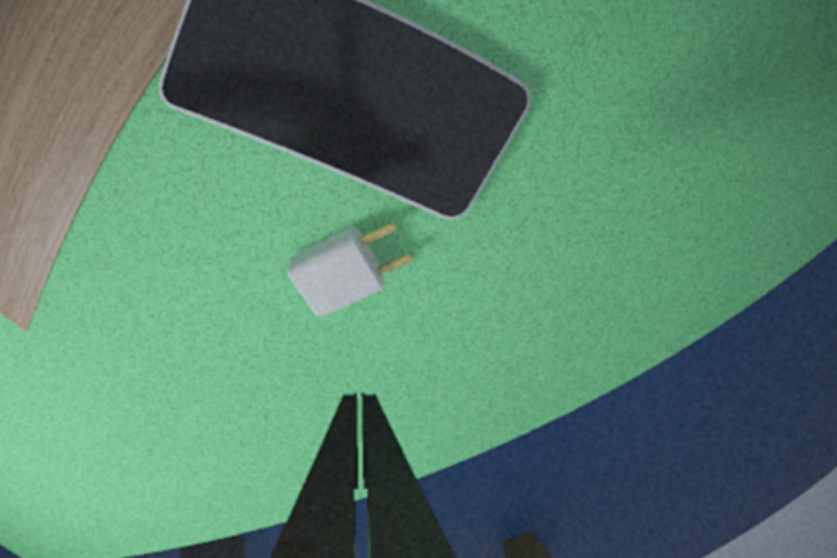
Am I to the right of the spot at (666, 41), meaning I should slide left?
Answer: no
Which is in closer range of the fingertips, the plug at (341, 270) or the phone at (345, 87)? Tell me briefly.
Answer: The plug is the closer one.
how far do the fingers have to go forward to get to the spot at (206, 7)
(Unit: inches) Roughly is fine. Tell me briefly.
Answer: That'd be 4 inches.
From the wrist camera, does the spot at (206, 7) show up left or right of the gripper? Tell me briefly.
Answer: Left, judging by the image.
